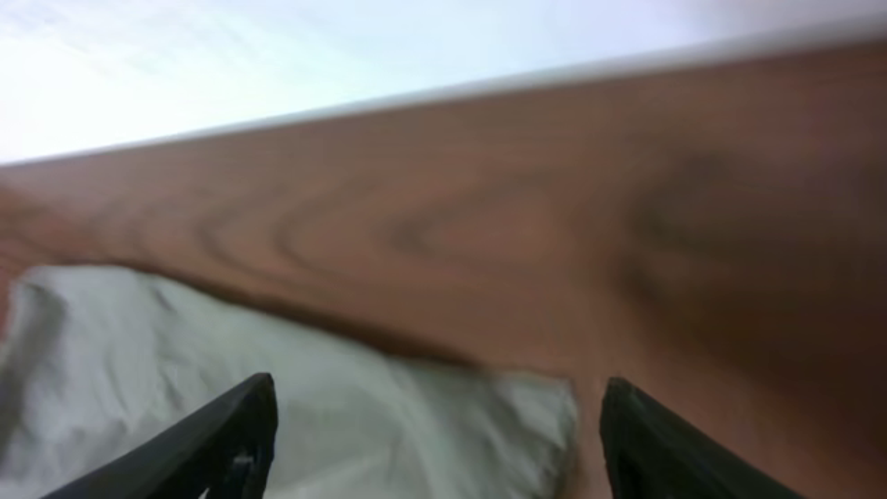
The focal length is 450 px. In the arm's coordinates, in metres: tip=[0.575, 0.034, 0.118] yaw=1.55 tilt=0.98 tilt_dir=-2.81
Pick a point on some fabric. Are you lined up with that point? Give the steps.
Fabric: at (128, 347)
Going straight down, the gripper lands at: (571, 444)
Error right in the picture ≈ -0.344 m
Error up in the picture ≈ 0.078 m
Picture right, in the arm's axes = (cos(yaw), sin(yaw)) = (cos(1.55), sin(1.55)) = (0.021, 1.000)
Picture up, in the arm's axes = (-sin(yaw), cos(yaw)) = (-1.000, 0.021)
Move = error right × picture right + error up × picture up = -0.344 × (0.021, 1.000) + 0.078 × (-1.000, 0.021) = (-0.085, -0.342) m
Goal = tip + move = (0.575, 0.034) + (-0.085, -0.342) = (0.490, -0.308) m
Distance to move = √((-0.085)² + (-0.342)²) = 0.352 m
Lined up (within 0.02 m)? 0.352 ≥ 0.02, so no
